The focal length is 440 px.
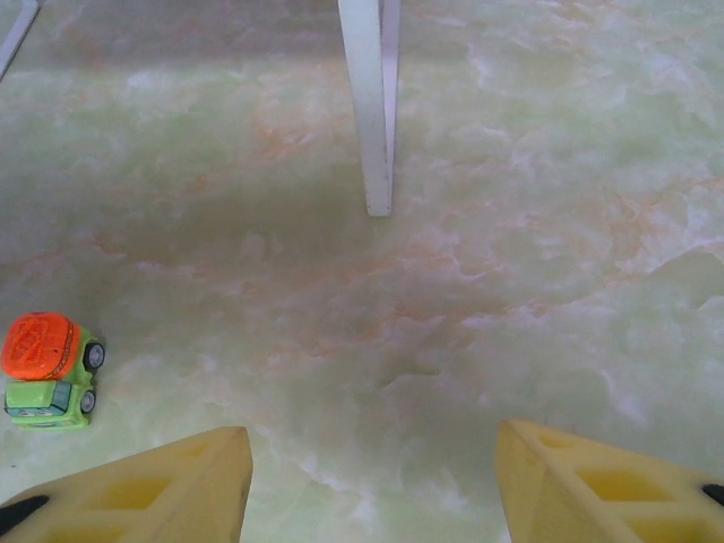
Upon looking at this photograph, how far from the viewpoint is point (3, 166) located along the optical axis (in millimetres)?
278

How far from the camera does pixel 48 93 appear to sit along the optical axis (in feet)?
1.00

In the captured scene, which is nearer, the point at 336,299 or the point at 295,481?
the point at 295,481

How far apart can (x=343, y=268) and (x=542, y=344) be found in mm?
105

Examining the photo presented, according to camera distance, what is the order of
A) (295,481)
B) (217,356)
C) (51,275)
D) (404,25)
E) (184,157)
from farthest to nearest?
(404,25) > (184,157) > (51,275) > (217,356) > (295,481)

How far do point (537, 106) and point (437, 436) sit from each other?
203mm

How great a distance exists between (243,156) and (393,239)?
0.11 metres

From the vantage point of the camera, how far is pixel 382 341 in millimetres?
214

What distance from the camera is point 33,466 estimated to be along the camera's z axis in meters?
0.20

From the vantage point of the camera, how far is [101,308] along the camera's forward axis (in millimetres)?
232

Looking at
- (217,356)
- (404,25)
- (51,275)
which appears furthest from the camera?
(404,25)

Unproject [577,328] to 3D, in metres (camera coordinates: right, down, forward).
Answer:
(0.102, 0.027, 0.210)

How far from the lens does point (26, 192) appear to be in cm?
26.8

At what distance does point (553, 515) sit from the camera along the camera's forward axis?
69mm

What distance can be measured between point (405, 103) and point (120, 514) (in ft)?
0.87

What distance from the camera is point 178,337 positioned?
222mm

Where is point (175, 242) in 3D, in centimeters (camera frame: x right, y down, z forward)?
(-10.6, -1.7, 24.6)

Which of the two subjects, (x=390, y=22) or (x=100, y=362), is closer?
(x=100, y=362)

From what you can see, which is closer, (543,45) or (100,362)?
(100,362)

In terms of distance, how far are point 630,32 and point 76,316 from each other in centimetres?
38.1

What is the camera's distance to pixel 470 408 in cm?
19.8

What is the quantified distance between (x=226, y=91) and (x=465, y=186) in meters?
0.17

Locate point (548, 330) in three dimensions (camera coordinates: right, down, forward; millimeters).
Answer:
(88, 28, 210)
